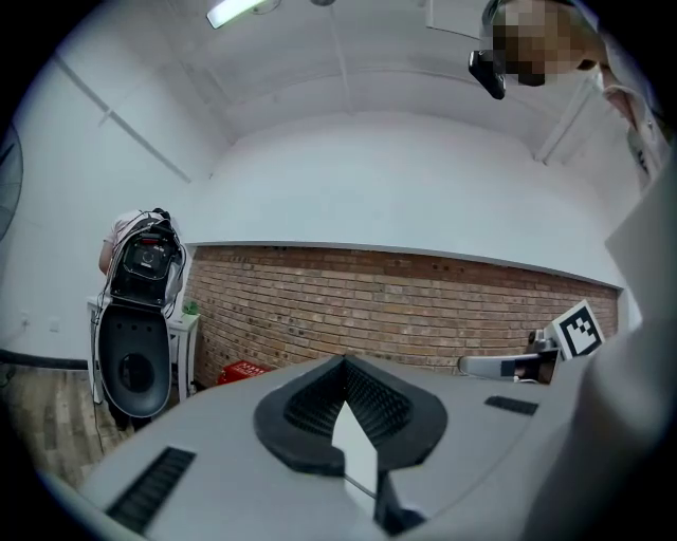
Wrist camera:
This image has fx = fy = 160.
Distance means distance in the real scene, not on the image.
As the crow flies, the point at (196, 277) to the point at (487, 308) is 252.6cm.
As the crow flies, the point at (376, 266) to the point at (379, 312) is 29.2cm.
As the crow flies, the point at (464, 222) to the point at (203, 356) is 232.3cm.
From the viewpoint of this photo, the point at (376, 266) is 102.3cm away.
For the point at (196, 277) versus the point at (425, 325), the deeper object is the point at (196, 277).
